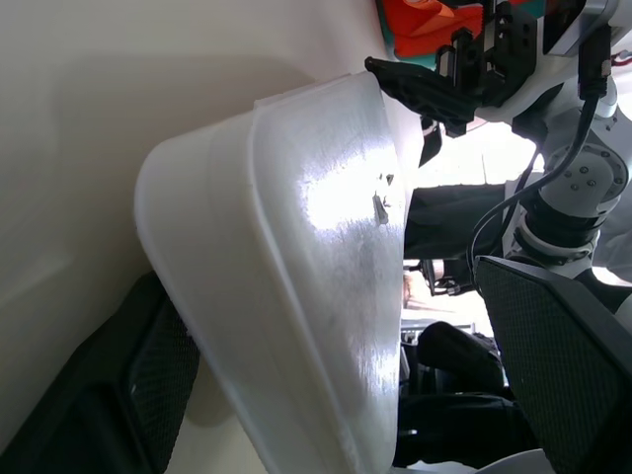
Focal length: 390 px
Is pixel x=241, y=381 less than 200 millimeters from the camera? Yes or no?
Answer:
Yes
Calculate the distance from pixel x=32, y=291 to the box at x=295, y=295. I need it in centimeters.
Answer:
4.7 centimeters
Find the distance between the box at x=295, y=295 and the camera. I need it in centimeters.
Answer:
6.4 centimeters
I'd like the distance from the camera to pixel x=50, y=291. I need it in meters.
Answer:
0.070 meters
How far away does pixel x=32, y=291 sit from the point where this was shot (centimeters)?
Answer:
6.8 centimeters
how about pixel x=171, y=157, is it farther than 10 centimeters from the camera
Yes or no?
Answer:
No
